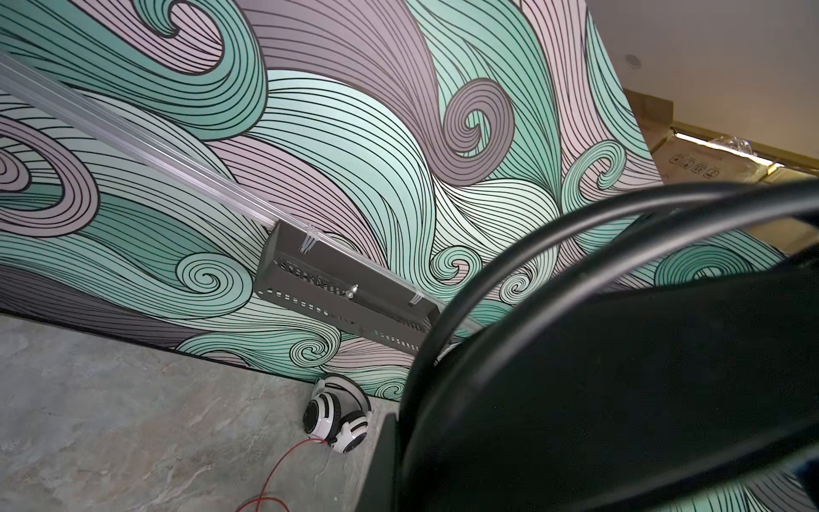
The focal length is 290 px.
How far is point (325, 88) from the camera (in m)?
0.435
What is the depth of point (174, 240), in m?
0.515
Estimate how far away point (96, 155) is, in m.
0.417
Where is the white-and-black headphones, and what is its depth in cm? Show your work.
Pixel: (342, 431)
Opposite edges: (311, 399), (367, 427)
Span in pixels = √((367 - 311)² + (427 - 399)²) = 63 px
Physical span ≈ 15.1 cm
Distance from the camera = focal length × physical span / span in pixels = 290 × 15.1 / 63 = 69.5 cm
